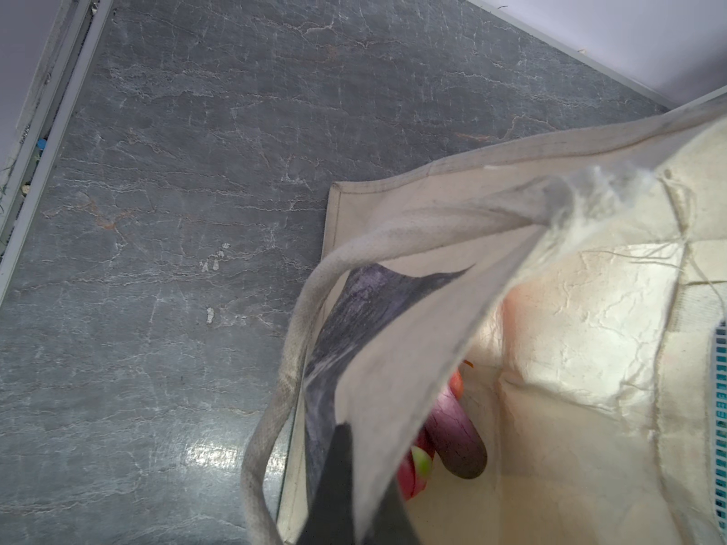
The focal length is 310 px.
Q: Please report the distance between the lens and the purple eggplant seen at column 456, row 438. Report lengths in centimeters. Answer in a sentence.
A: In camera coordinates, the purple eggplant seen at column 456, row 438 has a depth of 27.7 cm.
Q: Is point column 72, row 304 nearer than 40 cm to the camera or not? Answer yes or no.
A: Yes.
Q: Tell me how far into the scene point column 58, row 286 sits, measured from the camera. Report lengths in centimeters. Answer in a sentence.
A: Along the camera's viewing axis, point column 58, row 286 is 27.0 cm out.
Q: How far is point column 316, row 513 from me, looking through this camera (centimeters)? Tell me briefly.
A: The scene depth at point column 316, row 513 is 6.0 cm.
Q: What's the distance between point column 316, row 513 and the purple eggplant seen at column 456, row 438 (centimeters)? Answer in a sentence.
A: The Euclidean distance from point column 316, row 513 to the purple eggplant seen at column 456, row 438 measures 25.3 cm.
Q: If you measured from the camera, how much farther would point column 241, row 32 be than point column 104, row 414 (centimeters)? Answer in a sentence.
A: Seen from the camera, point column 241, row 32 lies further off than point column 104, row 414 by about 6.9 cm.
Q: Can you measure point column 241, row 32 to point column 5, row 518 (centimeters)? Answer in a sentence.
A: Going straight from point column 241, row 32 to point column 5, row 518 covers 48.5 cm.
